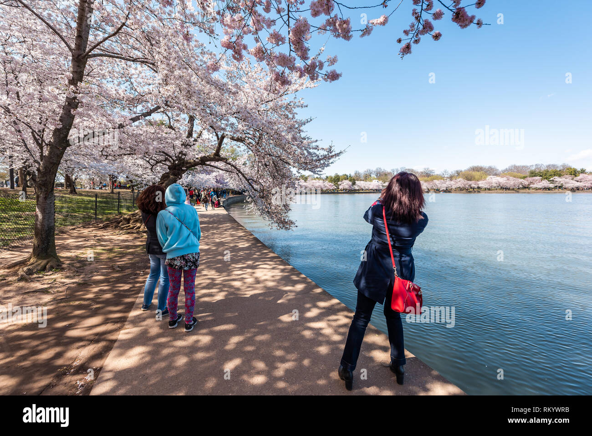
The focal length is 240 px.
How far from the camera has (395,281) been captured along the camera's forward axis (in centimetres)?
221

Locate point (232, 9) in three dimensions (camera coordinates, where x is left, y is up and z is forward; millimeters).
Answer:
(1076, 3526, 3998)

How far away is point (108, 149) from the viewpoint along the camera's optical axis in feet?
34.2

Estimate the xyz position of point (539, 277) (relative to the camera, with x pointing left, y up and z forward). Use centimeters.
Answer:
(-885, -217, 858)

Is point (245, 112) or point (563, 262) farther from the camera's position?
point (563, 262)

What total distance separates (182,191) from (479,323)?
22.1ft

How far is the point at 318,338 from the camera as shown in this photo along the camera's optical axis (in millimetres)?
3143

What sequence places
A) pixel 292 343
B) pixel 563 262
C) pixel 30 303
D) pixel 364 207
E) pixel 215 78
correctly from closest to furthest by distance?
1. pixel 292 343
2. pixel 30 303
3. pixel 215 78
4. pixel 563 262
5. pixel 364 207

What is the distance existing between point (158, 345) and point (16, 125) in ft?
32.2

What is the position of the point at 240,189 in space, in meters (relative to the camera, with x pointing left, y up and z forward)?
(3.39, 1.74, 14.35)

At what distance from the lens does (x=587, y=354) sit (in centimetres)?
443

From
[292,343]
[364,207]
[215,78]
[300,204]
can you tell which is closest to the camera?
[292,343]

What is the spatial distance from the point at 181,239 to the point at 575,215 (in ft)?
131

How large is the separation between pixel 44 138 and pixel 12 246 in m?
3.92

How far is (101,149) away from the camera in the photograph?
10.6m

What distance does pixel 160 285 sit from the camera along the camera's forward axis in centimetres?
367

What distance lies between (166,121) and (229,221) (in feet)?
23.8

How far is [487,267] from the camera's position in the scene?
31.3 feet

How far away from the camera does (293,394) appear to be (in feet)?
7.35

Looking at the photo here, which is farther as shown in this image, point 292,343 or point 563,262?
point 563,262

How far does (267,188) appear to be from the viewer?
32.9 feet

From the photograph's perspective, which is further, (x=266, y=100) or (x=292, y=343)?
(x=266, y=100)

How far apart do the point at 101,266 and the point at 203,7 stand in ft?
21.4
